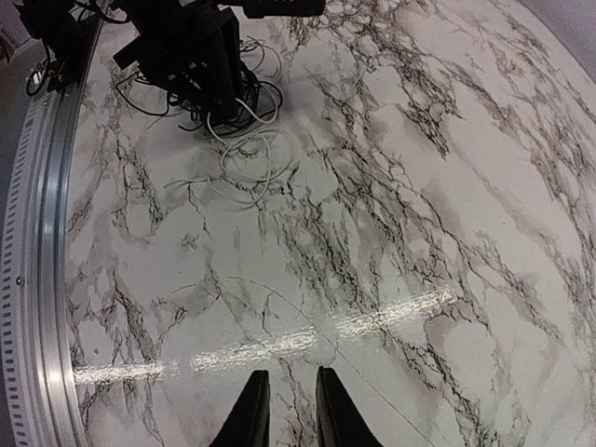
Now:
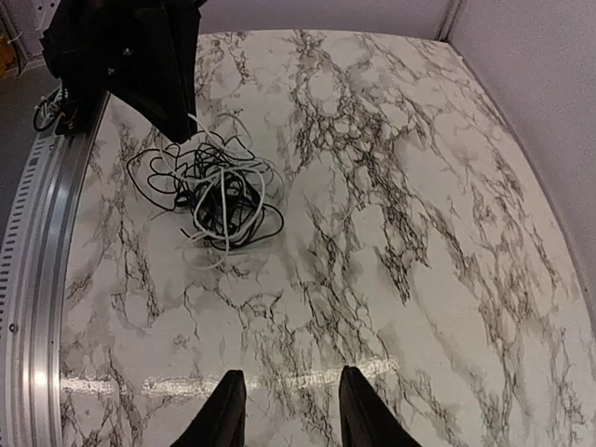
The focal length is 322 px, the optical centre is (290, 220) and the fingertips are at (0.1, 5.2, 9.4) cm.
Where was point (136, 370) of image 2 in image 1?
[143, 287]
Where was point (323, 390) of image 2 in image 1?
[368, 270]
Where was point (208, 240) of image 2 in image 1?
[208, 130]
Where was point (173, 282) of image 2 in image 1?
[175, 180]
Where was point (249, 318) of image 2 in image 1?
[264, 199]
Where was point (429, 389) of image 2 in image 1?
[498, 256]
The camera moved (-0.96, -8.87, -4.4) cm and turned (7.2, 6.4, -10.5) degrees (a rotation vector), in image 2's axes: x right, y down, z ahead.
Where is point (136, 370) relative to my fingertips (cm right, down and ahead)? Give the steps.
Match in image 1: (143, 287)
Lens distortion: too large to triangulate
Depth ≈ 27.2 cm
Right of the camera ≈ -15.4 cm
Down from the camera ≈ 14.9 cm
Offset = (right, down, depth) − fingertips = (-15.4, 14.9, 27.2) − (0.1, 5.2, 9.4) = (-15.5, 9.7, 17.8) cm
Would the fingertips close on that exact spot? no
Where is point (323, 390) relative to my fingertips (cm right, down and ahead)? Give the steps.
Match in image 1: (368, 270)
Lens distortion: too large to triangulate
Depth ≈ 27.9 cm
Right of the camera ≈ 3.2 cm
Down from the camera ≈ 16.3 cm
Offset = (right, down, depth) − fingertips = (3.2, 16.3, 27.9) − (0.1, 5.2, 9.4) = (3.1, 11.1, 18.5) cm
Would the fingertips close on that exact spot? no
